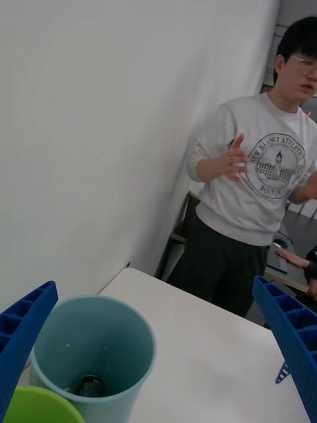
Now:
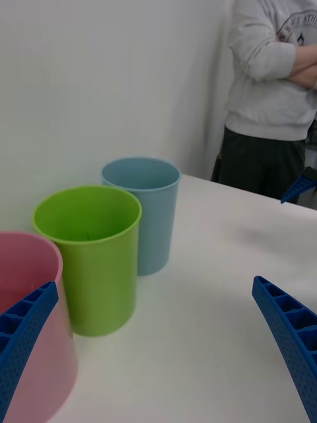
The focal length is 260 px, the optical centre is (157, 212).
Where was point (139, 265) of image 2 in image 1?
out of view
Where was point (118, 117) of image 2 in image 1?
[72, 224]
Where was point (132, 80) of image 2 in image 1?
[98, 179]
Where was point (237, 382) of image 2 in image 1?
out of view
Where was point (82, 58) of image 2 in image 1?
[33, 159]
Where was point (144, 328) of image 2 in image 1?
out of view
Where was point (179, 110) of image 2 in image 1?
[144, 200]
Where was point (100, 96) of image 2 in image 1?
[51, 203]
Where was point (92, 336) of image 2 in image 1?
out of view
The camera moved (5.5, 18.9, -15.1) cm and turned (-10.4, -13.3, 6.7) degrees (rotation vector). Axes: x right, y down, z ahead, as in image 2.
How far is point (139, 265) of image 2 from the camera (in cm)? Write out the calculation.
Match in image 1: out of view, so can't triangulate
Depth by eye ≈ 56.9 cm
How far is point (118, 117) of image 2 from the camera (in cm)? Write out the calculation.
Match in image 1: (72, 224)
Lens distortion: small
Corrected for the turn = (72, 224) rotated by (10.4, 13.3, -6.7) degrees = (134, 183)
Shift in y = 183 − 117 = 66 px
Pixels from centre = 183 − 212 = -29 px
Depth = (focal length × move down − pixels from centre × move ahead) ÷ shift = (260 × 18.9 − (-29) × (-15.1)) ÷ 66 = (4914 − 437.9) ÷ 66 = 4476.1 ÷ 66 = 67.8 cm
